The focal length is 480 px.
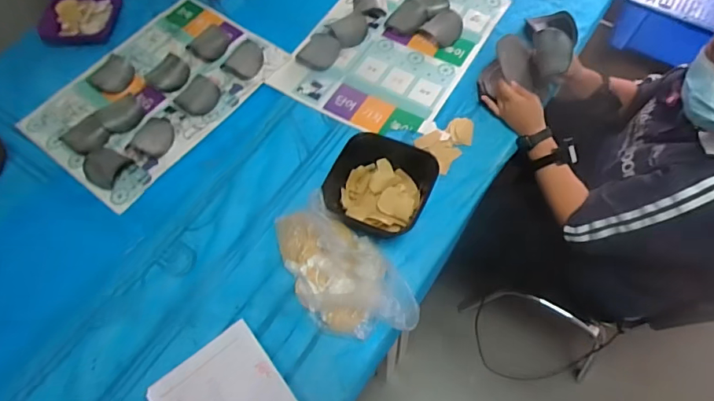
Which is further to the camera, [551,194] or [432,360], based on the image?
[432,360]

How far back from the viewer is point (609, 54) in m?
1.371

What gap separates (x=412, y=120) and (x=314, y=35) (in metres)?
0.340

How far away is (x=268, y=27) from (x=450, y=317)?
1.052m

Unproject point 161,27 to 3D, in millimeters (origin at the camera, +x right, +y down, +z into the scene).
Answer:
(-515, -457, 1256)

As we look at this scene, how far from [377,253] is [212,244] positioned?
1.062 feet

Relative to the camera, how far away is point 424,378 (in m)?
1.527

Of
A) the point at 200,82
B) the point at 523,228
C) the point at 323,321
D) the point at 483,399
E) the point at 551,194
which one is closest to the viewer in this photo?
the point at 323,321

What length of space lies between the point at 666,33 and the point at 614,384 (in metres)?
1.306

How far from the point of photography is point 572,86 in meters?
1.037

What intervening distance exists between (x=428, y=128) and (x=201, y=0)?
29.79 inches

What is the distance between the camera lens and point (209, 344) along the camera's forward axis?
0.841 metres

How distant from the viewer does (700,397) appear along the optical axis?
171.8 centimetres

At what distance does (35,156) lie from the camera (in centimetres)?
112.5

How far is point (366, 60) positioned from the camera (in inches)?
44.74

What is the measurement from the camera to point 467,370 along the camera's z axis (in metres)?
1.549

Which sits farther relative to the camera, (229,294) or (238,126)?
(238,126)

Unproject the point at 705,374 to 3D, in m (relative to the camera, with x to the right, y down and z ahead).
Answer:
(1.276, 0.637, 1.730)

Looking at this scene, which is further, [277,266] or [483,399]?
[483,399]

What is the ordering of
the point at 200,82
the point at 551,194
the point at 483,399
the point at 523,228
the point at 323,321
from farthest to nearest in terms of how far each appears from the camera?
1. the point at 483,399
2. the point at 523,228
3. the point at 200,82
4. the point at 551,194
5. the point at 323,321

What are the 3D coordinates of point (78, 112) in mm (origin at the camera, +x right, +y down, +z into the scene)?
(-660, -209, 1130)

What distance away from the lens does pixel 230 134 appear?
3.482 ft

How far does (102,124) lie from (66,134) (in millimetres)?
83
